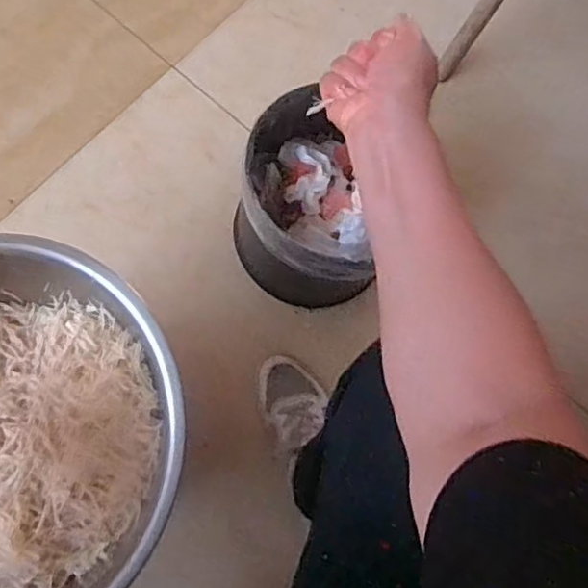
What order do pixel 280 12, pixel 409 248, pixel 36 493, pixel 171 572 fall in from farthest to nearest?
pixel 280 12
pixel 171 572
pixel 36 493
pixel 409 248

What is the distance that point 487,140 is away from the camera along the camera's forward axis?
117.3 centimetres

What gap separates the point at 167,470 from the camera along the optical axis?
526 millimetres

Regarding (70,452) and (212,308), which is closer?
(70,452)

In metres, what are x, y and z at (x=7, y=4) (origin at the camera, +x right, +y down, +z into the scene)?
(-0.499, -0.503, 0.942)

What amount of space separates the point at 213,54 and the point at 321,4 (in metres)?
0.208

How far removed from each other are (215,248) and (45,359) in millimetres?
370

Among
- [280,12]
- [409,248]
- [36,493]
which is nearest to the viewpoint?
[409,248]

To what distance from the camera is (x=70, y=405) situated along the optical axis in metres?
0.556

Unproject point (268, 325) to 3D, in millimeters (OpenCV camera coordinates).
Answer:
(-42, 44, 912)

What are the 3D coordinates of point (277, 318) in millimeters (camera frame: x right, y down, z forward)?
(-27, 32, 909)

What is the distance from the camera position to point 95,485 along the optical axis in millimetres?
543

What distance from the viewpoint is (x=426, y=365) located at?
400mm

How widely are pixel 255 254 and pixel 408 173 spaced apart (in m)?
0.508

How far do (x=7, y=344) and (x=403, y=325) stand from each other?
1.327ft

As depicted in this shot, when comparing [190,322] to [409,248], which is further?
[190,322]

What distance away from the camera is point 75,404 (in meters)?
0.557

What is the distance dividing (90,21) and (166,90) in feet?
0.673

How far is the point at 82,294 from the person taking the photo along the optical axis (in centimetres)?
61.2

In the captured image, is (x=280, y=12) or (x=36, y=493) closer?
(x=36, y=493)

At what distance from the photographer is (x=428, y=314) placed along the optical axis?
0.405 m

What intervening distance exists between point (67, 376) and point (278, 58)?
0.623 m

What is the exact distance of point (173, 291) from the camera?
90.8 centimetres
